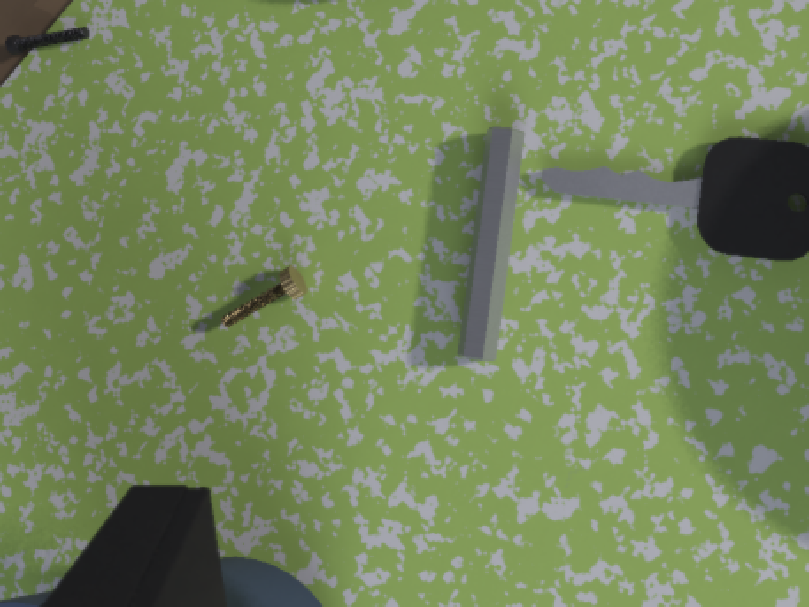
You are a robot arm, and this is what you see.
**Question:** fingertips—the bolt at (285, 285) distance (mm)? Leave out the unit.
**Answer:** 131

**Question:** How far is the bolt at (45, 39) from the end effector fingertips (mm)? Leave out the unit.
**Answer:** 199

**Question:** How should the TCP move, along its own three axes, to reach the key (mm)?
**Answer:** right: 31, then up: 0, then forward: 108

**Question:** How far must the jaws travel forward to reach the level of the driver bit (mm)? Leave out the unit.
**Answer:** 108

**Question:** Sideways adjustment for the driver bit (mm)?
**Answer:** left: 18

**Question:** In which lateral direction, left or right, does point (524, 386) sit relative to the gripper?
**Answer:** left

